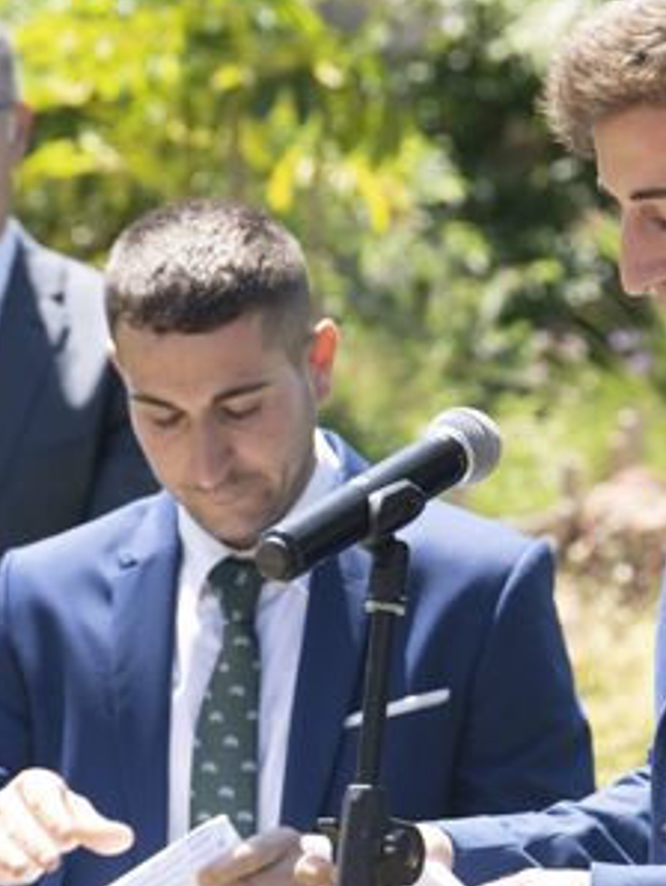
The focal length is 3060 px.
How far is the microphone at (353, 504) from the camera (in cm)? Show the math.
Edge pixels: (268, 578), (495, 424)
Physical size across the line of sight ≈ 23.7 cm
Apparent size = √((495 − 268)² + (578 − 424)²) = 274 px
Depth = focal length × physical size ÷ apparent size = 3060 × 23.7 ÷ 274 = 264.7 cm
